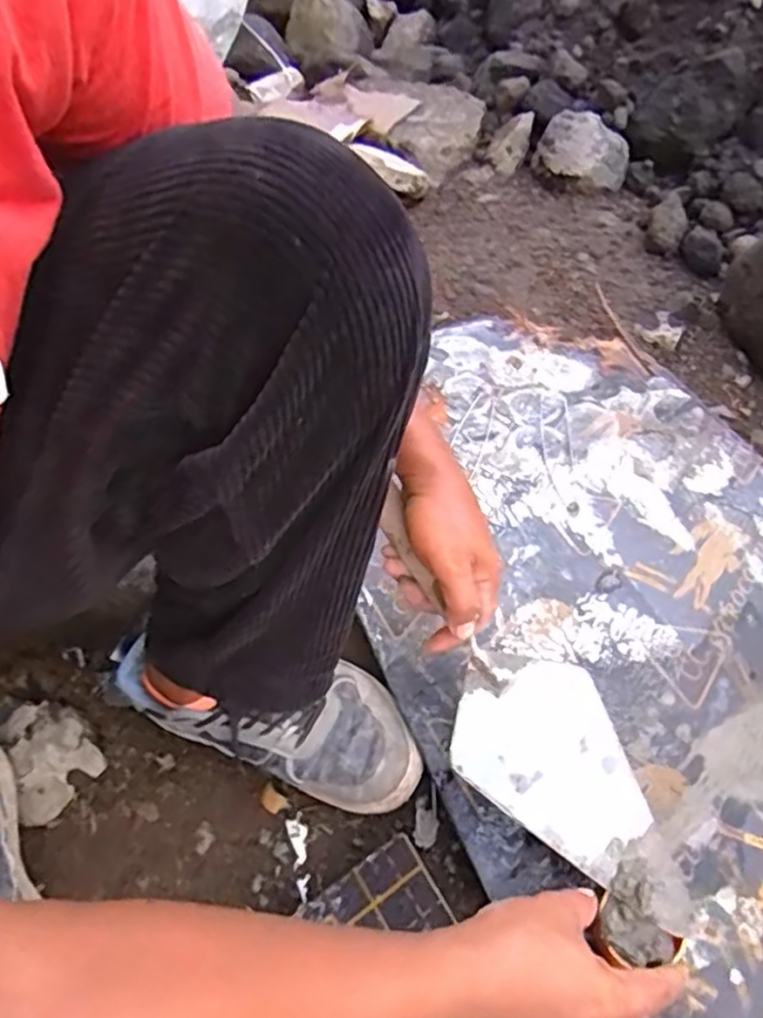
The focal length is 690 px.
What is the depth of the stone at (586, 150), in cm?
109.3
